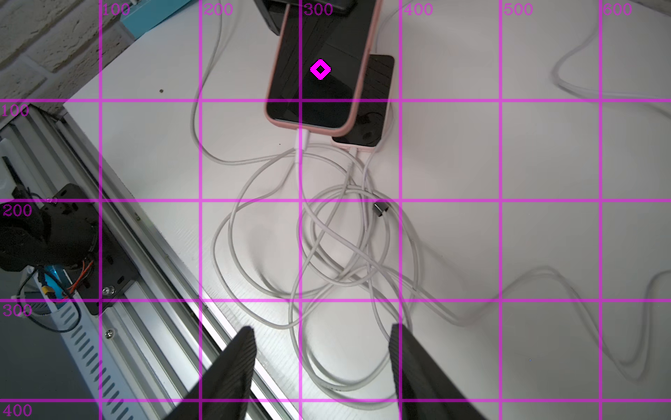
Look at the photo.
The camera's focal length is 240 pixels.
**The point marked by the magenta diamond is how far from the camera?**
Roughly 0.172 metres from the viewpoint.

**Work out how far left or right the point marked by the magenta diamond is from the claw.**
My estimate is 0.005 metres left.

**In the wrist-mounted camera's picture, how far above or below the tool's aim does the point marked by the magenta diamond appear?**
Roughly 0.094 metres up.

